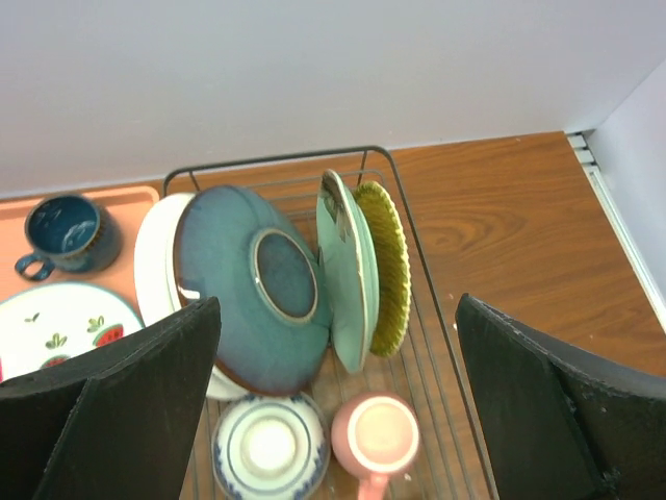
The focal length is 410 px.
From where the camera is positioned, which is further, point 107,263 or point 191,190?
point 191,190

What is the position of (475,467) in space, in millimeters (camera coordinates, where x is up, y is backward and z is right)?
(-229, -441, 145)

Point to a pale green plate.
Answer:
[349, 271]

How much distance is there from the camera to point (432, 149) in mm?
605

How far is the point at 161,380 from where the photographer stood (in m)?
0.10

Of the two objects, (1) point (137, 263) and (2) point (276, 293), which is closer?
(1) point (137, 263)

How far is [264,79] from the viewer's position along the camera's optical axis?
44.2 cm

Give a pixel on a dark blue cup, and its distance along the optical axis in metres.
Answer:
[62, 234], 0.465 metres

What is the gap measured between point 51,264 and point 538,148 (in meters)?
0.67

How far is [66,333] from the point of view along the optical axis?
43.7 cm

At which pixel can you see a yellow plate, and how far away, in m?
(387,266), 0.361 m

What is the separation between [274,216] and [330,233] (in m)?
0.06

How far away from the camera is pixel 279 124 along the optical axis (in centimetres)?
50.9

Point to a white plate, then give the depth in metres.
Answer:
(156,260), 0.309 metres

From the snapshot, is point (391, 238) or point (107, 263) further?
point (107, 263)

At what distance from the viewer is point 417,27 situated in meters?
0.42

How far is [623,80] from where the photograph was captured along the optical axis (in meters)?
0.56

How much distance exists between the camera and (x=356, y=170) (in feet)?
1.90

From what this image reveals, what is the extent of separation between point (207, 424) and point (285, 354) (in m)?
0.15

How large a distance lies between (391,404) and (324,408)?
137 millimetres

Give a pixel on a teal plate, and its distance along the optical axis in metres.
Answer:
(255, 292), 0.346 metres

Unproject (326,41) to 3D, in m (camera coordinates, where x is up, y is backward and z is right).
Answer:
(0.218, -0.413, -0.015)
